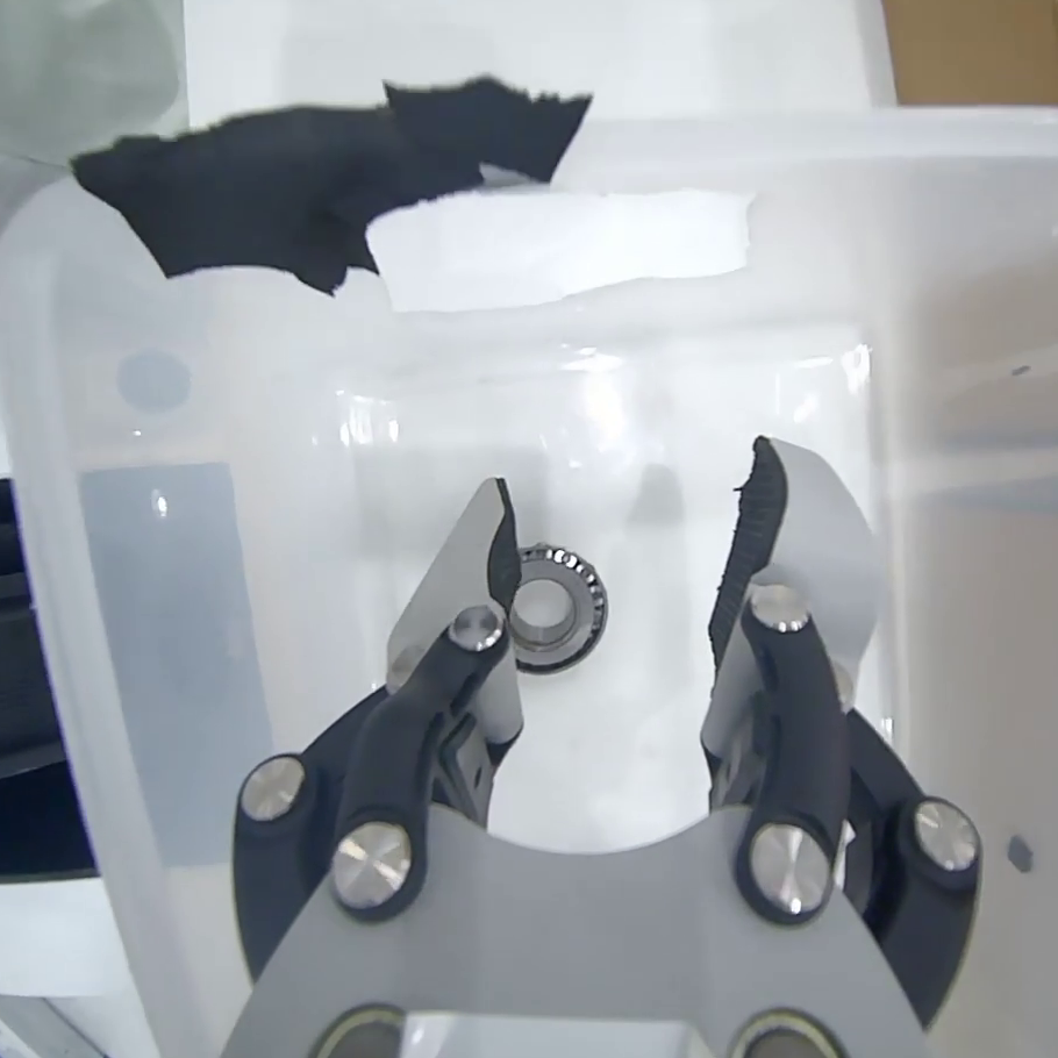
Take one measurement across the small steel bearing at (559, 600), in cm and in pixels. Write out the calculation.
Real size ≈ 3.6 cm
Edge pixels: (549, 672), (567, 552)
Size in pixels = √((567 − 549)² + (672 − 552)²) = 121 px
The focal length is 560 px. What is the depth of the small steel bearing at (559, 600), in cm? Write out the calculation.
Depth = focal length × real size ÷ size in pixels = 560 × 3.6 ÷ 121 = 16.7 cm
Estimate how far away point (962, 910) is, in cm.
6.0
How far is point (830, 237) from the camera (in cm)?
11.7
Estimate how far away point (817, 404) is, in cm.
17.8
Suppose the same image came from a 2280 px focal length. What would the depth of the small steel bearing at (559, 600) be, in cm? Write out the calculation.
Depth = focal length × real size ÷ size in pixels = 2280 × 3.6 ÷ 121 = 67.8 cm
